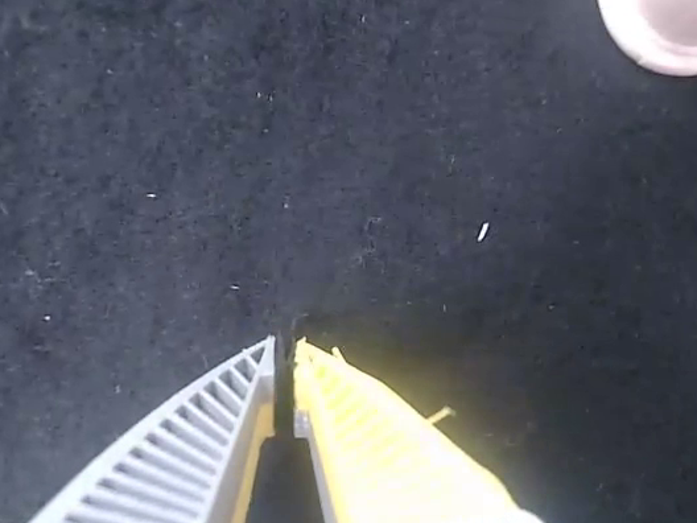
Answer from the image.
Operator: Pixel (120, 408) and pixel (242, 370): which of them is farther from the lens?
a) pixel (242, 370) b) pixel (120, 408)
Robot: b
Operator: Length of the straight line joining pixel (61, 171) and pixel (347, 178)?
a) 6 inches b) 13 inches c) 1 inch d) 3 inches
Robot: d
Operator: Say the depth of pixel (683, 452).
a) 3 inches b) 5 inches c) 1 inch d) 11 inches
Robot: b
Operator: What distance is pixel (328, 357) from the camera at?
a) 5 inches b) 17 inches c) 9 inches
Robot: a
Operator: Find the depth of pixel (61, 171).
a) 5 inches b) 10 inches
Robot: a
